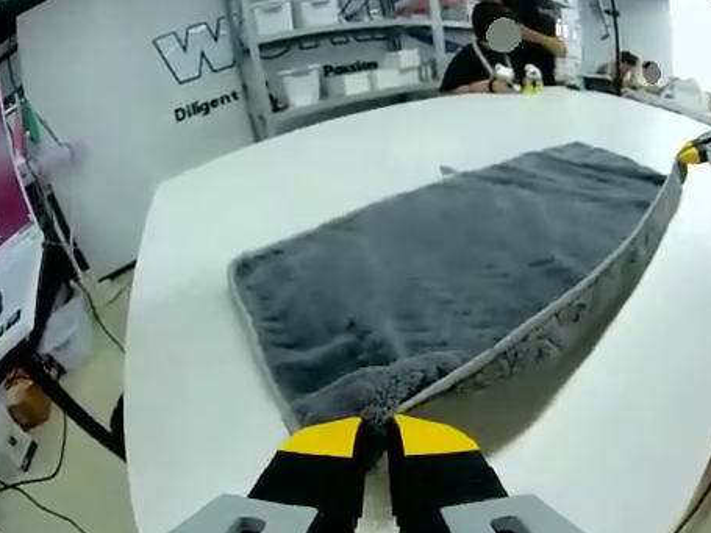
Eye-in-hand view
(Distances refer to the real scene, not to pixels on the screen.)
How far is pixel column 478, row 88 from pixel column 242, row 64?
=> Around 6.1 feet
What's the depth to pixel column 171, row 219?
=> Around 1.9 feet
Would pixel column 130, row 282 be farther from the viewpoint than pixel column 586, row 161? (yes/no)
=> Yes
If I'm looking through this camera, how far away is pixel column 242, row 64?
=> Around 7.1 feet
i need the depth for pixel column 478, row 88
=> Around 4.5 feet
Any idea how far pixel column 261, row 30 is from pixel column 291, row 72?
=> Around 1.3 feet
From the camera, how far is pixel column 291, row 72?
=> Around 6.6 feet
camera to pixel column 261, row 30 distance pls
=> Around 5.4 feet
